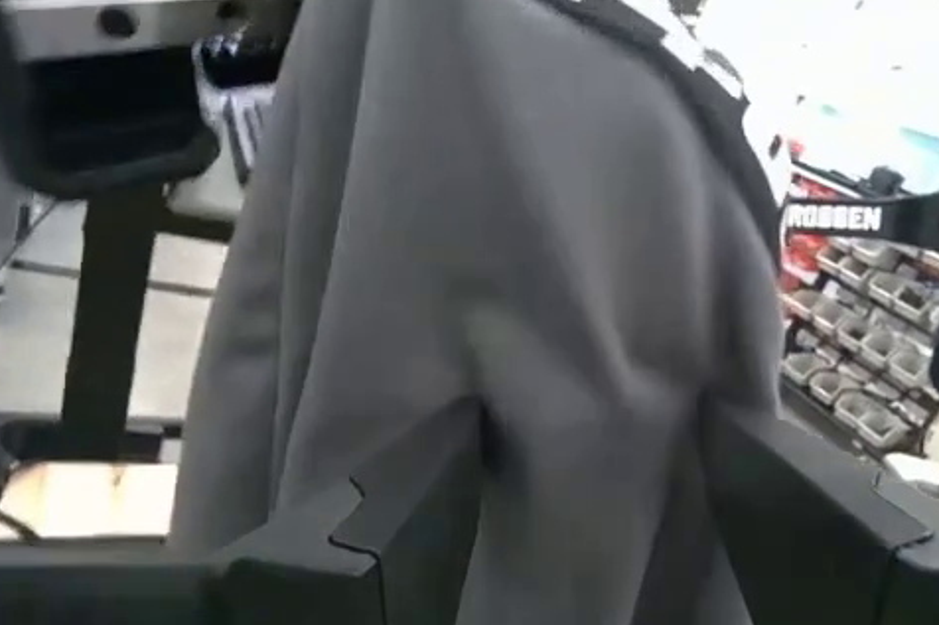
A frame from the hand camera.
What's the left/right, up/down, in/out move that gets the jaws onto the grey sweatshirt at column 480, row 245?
20 mm left, then 31 mm up, then 1 mm back

